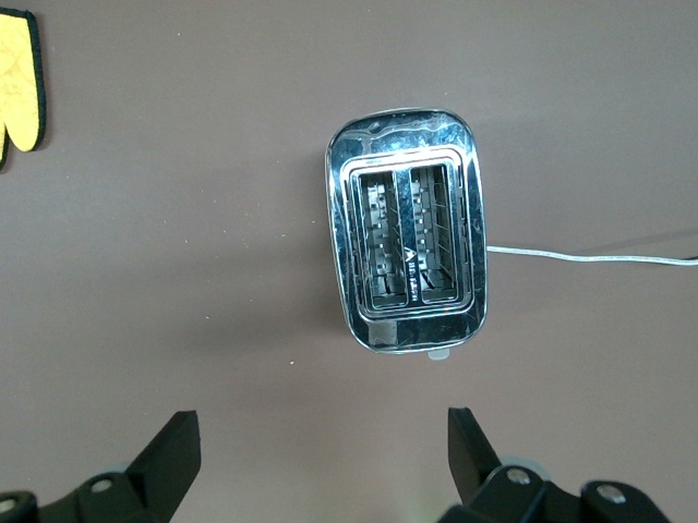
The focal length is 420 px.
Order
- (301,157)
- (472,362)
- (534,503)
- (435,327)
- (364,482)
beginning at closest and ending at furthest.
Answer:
(534,503), (435,327), (301,157), (472,362), (364,482)

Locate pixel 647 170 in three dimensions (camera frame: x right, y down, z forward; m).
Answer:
(0.407, -0.128, 0.575)

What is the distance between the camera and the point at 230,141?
0.591 metres

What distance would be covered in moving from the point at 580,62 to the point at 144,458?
653 millimetres

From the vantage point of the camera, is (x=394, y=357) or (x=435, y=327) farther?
(x=394, y=357)

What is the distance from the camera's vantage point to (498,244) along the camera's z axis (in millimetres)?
601

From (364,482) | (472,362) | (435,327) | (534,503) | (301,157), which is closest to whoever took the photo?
(534,503)

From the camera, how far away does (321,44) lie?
0.564 m

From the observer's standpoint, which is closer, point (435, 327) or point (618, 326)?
point (435, 327)

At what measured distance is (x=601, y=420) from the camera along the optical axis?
0.641 meters

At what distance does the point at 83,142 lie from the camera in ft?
1.971

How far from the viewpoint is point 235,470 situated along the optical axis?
0.678m

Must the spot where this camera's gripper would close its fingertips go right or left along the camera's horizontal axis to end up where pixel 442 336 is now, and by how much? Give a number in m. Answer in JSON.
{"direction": "right", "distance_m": 0.104}

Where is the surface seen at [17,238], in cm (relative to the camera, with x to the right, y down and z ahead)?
(-50.2, -3.8, 62.9)

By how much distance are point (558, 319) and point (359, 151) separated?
40.9 cm

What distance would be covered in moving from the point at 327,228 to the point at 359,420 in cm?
30.2

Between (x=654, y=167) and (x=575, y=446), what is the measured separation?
43.0 cm

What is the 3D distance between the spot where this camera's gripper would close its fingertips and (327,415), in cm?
52.4

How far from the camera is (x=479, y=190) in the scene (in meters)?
0.416

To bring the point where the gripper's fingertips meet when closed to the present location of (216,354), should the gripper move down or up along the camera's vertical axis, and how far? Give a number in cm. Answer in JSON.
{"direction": "down", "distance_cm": 8.1}

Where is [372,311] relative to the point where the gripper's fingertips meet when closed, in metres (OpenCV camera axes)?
(0.032, -0.010, 0.276)

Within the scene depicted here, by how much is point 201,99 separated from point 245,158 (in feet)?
0.329

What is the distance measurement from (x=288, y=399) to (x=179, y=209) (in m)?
0.329

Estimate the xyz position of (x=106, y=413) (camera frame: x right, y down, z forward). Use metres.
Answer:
(-0.393, 0.241, 0.670)

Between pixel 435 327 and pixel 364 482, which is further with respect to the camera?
pixel 364 482

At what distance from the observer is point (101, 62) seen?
581mm

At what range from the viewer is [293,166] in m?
0.593
